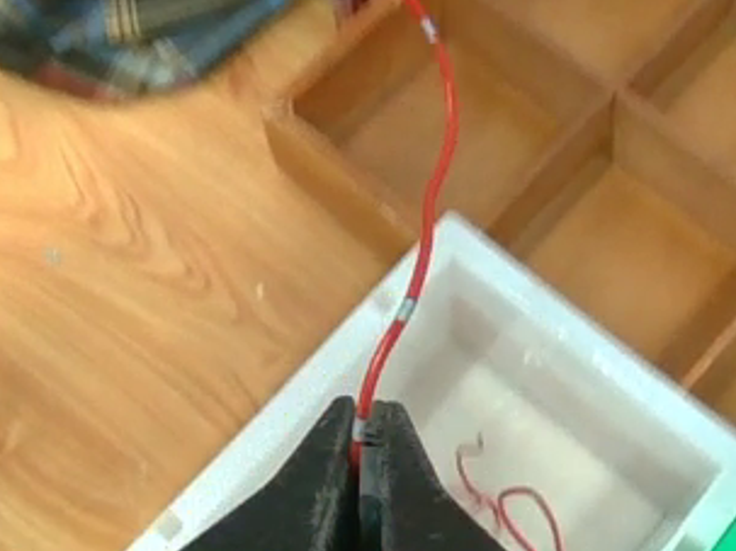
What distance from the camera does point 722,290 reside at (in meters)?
0.382

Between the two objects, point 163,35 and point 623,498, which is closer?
point 623,498

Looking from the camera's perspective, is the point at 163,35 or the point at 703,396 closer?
the point at 703,396

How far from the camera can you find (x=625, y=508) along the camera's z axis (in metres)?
0.358

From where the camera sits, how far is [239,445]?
301 mm

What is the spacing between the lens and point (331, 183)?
1.240 ft

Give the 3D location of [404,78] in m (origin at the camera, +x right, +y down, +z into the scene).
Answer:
(0.015, -0.079, 0.421)

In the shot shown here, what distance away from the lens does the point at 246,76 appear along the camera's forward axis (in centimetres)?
43.7

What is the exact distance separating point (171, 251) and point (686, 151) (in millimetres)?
197

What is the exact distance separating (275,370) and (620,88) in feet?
0.529

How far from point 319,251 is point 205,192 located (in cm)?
5.3

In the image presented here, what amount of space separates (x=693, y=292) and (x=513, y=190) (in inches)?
3.03

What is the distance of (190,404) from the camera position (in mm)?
387

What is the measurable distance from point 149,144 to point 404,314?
0.165 m

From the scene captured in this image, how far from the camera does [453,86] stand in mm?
420

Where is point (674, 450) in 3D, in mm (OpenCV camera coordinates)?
(90, 51, 303)

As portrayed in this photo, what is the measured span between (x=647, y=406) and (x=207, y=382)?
0.552 feet

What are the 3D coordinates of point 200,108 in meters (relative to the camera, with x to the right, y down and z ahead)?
(-0.068, -0.069, 0.433)

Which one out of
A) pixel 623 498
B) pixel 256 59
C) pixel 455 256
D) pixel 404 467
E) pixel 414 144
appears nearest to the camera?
pixel 404 467

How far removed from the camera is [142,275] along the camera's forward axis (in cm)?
40.7

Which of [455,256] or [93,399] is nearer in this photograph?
[455,256]

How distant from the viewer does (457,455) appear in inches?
14.56

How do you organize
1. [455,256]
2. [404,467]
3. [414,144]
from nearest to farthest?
[404,467]
[455,256]
[414,144]
